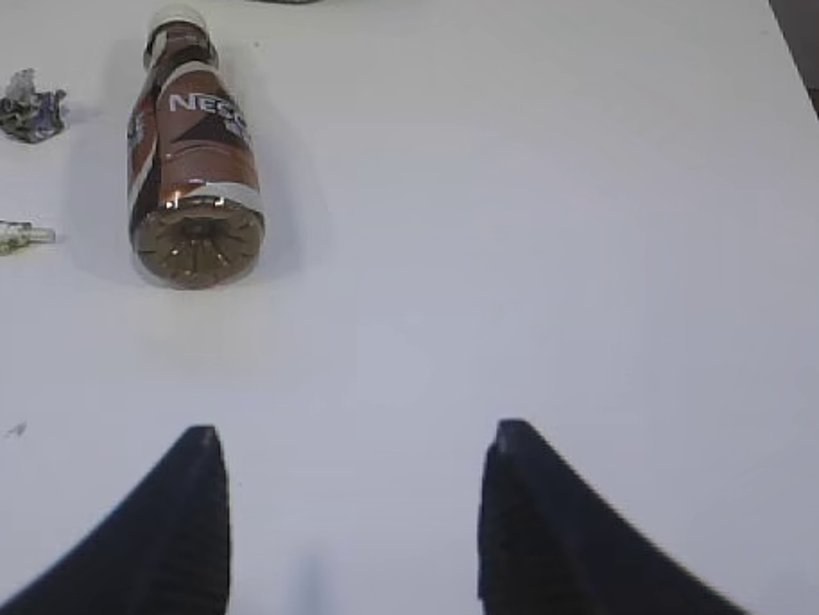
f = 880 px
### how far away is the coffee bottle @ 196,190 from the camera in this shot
36.2 centimetres or so.

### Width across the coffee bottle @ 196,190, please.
About 5.3 centimetres across.

